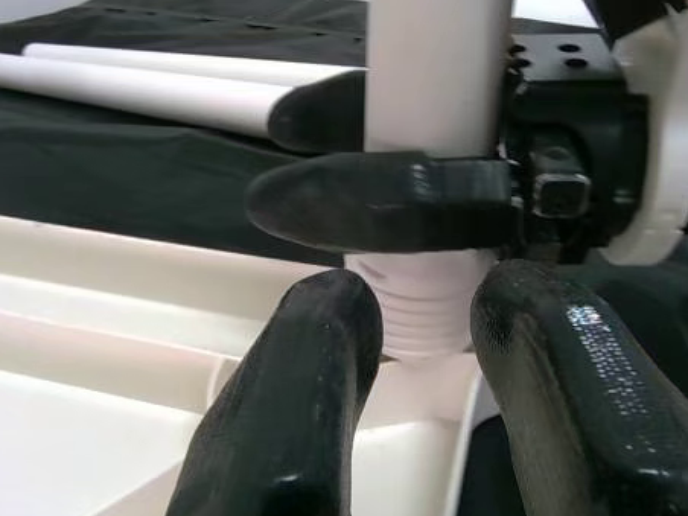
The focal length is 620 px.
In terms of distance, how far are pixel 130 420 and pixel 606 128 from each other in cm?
18.0

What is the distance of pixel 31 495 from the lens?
0.199m

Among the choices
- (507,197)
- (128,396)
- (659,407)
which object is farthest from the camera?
(128,396)

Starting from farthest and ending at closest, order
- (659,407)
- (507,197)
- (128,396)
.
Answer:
(128,396)
(507,197)
(659,407)

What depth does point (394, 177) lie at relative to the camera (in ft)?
0.476

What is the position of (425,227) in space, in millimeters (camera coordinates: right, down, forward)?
(19, -7, 146)

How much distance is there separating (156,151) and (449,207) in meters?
0.290

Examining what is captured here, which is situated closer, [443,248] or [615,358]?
[615,358]

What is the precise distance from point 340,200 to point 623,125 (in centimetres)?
7.3

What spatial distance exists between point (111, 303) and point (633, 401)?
9.71 inches

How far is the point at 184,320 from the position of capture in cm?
26.0

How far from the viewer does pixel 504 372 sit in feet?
0.267

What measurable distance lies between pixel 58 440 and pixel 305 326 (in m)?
0.176

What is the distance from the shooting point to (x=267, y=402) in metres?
0.064

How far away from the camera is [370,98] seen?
160 millimetres

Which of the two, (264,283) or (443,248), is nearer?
(443,248)

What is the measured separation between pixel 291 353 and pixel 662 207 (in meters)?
0.123

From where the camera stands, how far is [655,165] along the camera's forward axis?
0.152 metres

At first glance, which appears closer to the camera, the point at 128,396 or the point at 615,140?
the point at 615,140

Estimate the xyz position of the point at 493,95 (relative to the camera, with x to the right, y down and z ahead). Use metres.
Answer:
(0.038, -0.041, 0.154)

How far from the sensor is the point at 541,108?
0.152m

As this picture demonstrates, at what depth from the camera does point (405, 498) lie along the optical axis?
0.597ft

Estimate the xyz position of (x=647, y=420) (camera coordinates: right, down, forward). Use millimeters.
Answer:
(29, 16, 58)
